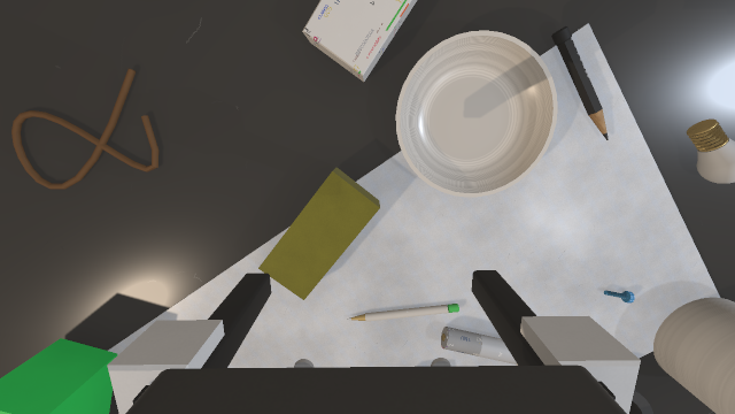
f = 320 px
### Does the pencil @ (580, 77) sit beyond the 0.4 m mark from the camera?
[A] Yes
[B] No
B

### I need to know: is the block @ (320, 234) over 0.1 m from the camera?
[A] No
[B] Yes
B

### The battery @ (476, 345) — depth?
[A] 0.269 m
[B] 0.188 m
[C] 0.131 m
A

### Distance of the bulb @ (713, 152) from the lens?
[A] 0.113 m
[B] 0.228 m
B

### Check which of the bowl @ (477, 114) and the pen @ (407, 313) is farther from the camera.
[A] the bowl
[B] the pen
B

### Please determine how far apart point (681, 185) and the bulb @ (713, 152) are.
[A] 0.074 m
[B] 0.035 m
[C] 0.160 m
B

